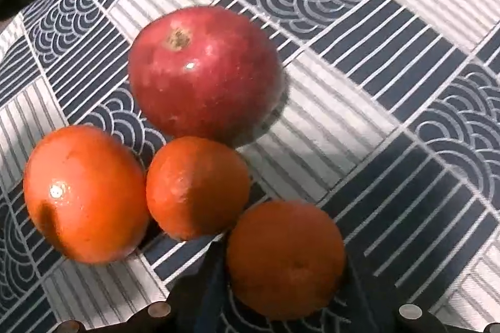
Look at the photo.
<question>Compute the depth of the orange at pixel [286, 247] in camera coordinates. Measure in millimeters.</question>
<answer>99</answer>
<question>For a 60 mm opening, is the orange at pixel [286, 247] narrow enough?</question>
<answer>yes</answer>
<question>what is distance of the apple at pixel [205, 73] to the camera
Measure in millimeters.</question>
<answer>117</answer>
